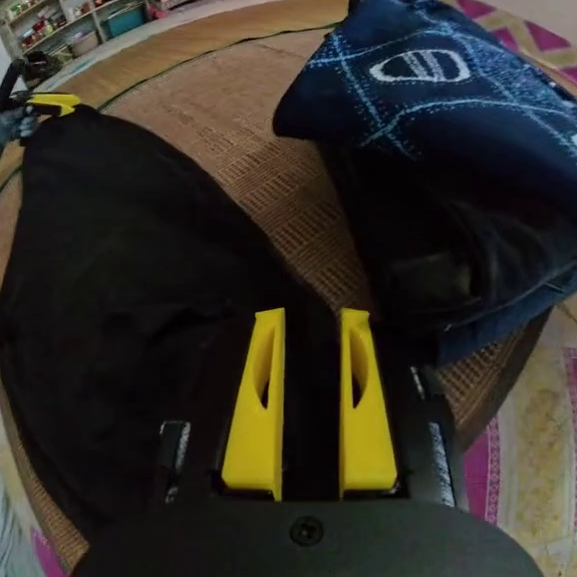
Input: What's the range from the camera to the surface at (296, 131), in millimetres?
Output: That's 230 millimetres.
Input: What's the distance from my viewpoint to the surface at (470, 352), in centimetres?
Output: Somewhere near 18.9 centimetres.
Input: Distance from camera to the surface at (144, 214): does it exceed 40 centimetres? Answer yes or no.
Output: no
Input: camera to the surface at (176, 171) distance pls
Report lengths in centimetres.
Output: I'd say 35.5 centimetres.
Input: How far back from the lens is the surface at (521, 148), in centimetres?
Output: Its depth is about 12.9 centimetres.
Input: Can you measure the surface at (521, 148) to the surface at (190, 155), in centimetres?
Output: Estimated: 40.4 centimetres.
